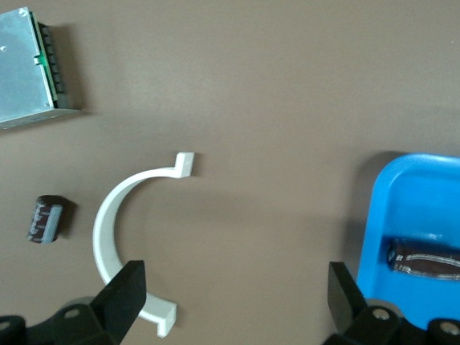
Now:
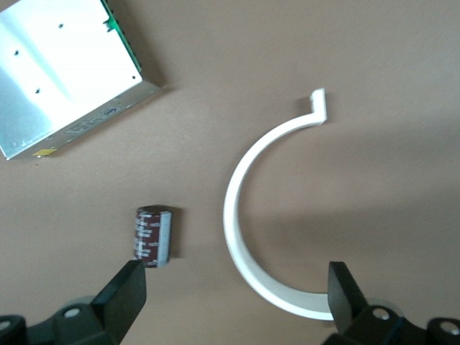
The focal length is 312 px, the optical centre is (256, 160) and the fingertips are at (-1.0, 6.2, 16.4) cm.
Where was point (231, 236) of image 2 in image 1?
[96, 240]
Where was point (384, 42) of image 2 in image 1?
[253, 127]
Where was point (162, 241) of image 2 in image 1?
[49, 226]
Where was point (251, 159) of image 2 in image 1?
[121, 189]
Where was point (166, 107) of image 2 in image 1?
[82, 125]
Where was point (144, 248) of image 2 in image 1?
[35, 228]
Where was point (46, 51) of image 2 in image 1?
out of view
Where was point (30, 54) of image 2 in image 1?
out of view
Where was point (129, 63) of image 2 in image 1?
[46, 93]
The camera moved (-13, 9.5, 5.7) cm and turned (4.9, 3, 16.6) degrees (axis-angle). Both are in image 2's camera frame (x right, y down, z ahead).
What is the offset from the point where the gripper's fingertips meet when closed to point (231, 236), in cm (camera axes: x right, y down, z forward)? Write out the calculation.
Same point in image 1: (96, 240)
Lens distortion: small
With the camera's turn undone = (96, 240) rotated by (-4.9, -3, -16.6) degrees = (105, 319)
Shift in x = 105 - 231 = -126 px
Pixels from centre = 105 - 256 = -151 px
Depth = (focal length * move right - pixels from centre * move ahead) / shift = (312 * (-13) - (-151) * 5.7) / (-126) = (-4056 - (-860.7)) / (-126) = -3195.3 / (-126) = 25.4 cm
Right of the camera = (x - centre x) * depth / focal length = (231 - 256) * 25.4 / 312 = -2.0 cm
Down from the camera = (y - centre y) * depth / focal length = (236 - 160) * 25.4 / 312 = 6.2 cm
From the fingertips = (right, down, depth) - fingertips = (-2.0, 6.2, 25.4) - (-1.0, 6.2, 16.4) = (-1.0, 0.0, 9.0) cm
Between the fingers? no
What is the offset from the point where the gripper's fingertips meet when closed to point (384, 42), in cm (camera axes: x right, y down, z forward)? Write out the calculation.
Same point in image 1: (253, 127)
Lens distortion: small
With the camera's turn undone = (253, 127) rotated by (-4.9, -3, -16.6) degrees = (231, 158)
Shift in x = 231 - 384 = -153 px
Pixels from centre = 231 - 256 = -25 px
Depth = (focal length * move right - pixels from centre * move ahead) / shift = (312 * (-13) - (-25) * 5.7) / (-153) = (-4056 - (-142.5)) / (-153) = -3913.5 / (-153) = 25.6 cm
Right of the camera ~ 10.6 cm
Down from the camera ~ -9.8 cm
From the fingertips = (right, down, depth) - fingertips = (10.6, -9.8, 25.6) - (-1.0, 6.2, 16.4) = (11.6, -16.0, 9.2) cm
Between the fingers? no
